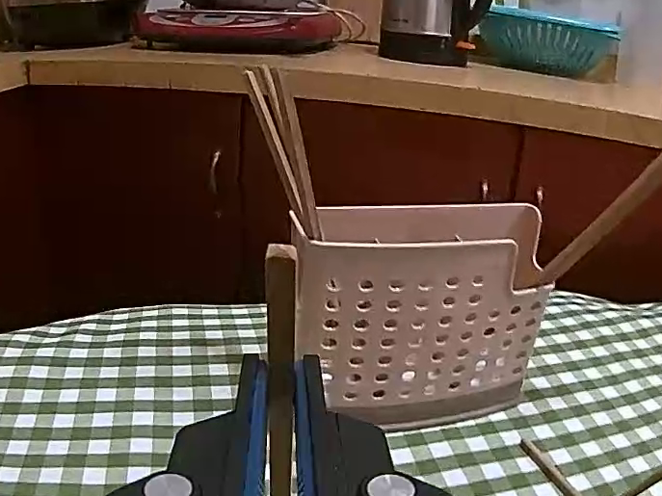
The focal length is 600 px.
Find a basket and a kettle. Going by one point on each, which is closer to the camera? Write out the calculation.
Basket: pixel (417, 303), depth ~ 36.2 cm
Kettle: pixel (434, 4), depth ~ 85.2 cm
Depths: 36.2 < 85.2
Closer to the camera: basket
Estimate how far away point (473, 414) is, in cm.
40.9
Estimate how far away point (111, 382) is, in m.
0.429
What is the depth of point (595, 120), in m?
0.653
